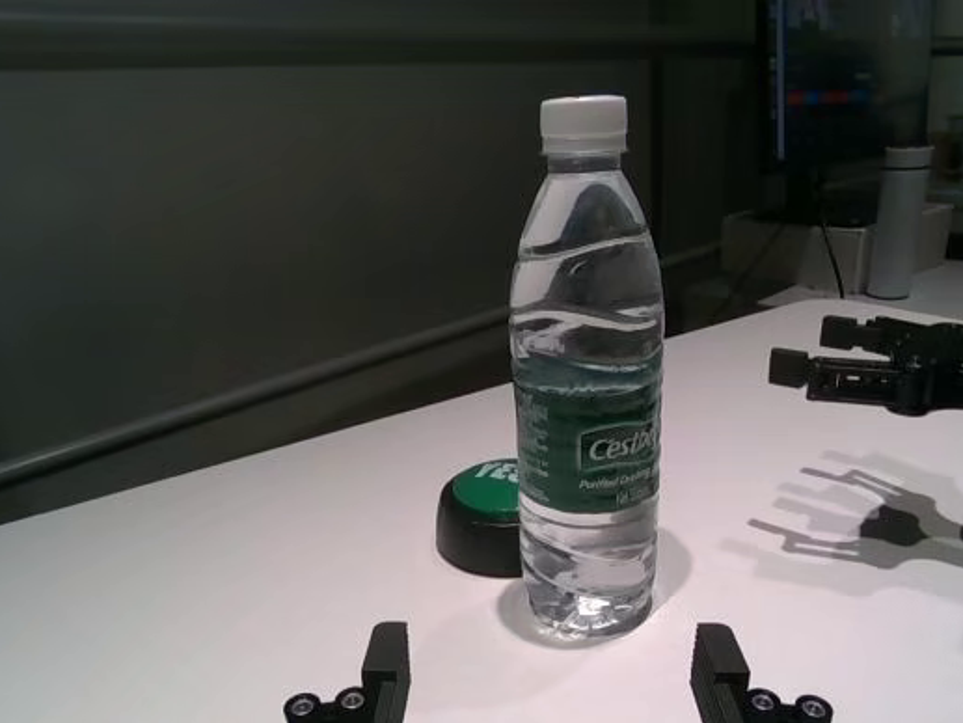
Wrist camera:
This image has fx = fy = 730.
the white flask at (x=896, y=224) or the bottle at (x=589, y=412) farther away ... the white flask
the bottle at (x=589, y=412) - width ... 6.1 centimetres
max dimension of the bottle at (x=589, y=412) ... 23.1 centimetres
